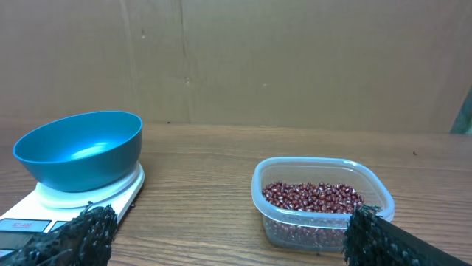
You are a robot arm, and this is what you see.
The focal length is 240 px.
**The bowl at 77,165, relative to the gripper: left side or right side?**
left

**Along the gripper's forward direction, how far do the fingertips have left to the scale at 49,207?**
17.5 cm

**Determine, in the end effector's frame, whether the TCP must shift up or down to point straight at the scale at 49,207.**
down

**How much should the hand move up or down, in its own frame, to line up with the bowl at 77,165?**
down by 8.8 cm

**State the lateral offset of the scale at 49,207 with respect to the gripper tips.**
left by 25.0 cm

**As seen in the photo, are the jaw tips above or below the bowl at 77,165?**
below

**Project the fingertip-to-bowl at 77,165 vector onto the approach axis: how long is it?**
17.7 cm

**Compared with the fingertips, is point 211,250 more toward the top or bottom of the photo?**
bottom

